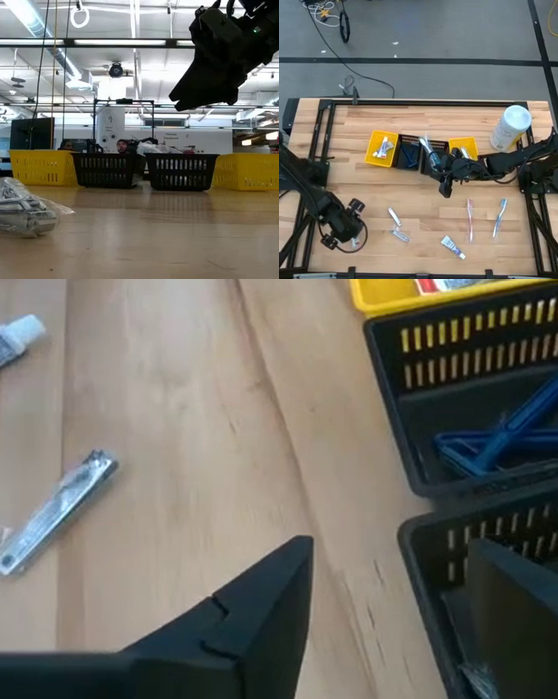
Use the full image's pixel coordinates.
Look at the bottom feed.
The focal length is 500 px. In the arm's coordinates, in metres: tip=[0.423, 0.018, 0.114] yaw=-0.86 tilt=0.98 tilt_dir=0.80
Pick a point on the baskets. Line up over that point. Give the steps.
Baskets: at (540, 391)
Where the gripper would land: (417, 684)
Error right in the image ≈ 0.078 m
Error up in the image ≈ 0.144 m
Image right, in the arm's axes = (cos(yaw), sin(yaw)) = (cos(-0.86), sin(-0.86)) = (0.652, -0.758)
Image up, in the arm's axes = (-sin(yaw), cos(yaw)) = (0.758, 0.652)
Move = error right × image right + error up × image up = 0.078 × (0.652, -0.758) + 0.144 × (0.758, 0.652) = (0.160, 0.035) m
New position = tip + move = (0.423, 0.018) + (0.160, 0.035) = (0.583, 0.053) m
Distance to move = √(0.160² + 0.035²) = 0.164 m
Lined up before the move (within 0.02 m)? 0.164 ≥ 0.02, so no
